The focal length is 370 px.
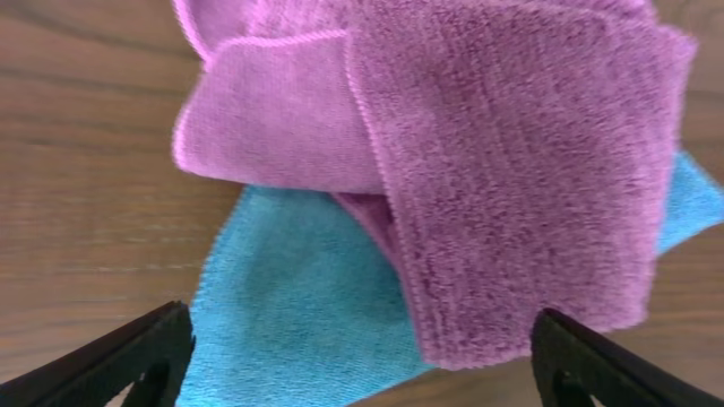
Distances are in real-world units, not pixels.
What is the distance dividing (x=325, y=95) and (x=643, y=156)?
11.4 centimetres

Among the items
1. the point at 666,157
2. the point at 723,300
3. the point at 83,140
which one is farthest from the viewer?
the point at 723,300

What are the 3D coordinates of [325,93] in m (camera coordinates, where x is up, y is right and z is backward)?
(0.043, -0.013, -0.144)

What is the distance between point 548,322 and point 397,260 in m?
0.056

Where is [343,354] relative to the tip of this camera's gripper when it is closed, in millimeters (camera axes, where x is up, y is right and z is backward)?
(-19, -5, -35)

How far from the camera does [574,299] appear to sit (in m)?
0.122

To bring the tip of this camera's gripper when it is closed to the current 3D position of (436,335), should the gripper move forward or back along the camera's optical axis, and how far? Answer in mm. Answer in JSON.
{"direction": "forward", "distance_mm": 28}

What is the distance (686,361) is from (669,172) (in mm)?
108

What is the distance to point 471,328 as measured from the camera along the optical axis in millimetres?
123

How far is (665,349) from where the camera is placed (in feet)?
0.561

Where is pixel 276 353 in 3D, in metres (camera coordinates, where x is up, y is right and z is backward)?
(-0.052, -0.028, -0.126)

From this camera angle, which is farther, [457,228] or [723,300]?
[723,300]

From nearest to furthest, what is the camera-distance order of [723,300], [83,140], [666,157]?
[666,157] < [83,140] < [723,300]

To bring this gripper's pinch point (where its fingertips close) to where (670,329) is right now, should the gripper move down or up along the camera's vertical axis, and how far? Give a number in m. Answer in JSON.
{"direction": "down", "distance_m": 0.026}

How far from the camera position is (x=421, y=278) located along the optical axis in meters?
0.126

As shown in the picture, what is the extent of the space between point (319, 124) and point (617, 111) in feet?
0.344

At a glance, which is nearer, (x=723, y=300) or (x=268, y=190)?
(x=268, y=190)

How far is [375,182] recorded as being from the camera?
13.9 cm

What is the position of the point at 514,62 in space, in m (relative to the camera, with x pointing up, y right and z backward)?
(0.049, 0.055, -0.129)

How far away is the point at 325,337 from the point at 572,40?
135 mm

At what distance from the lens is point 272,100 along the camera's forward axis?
14.3cm

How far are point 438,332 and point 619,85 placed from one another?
0.105 metres

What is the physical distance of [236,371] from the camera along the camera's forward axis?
4.86 inches

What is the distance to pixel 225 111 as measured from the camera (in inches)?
5.49

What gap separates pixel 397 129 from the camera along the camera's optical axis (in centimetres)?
13.5

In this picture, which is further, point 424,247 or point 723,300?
point 723,300

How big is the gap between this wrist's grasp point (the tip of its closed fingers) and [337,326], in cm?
3.8
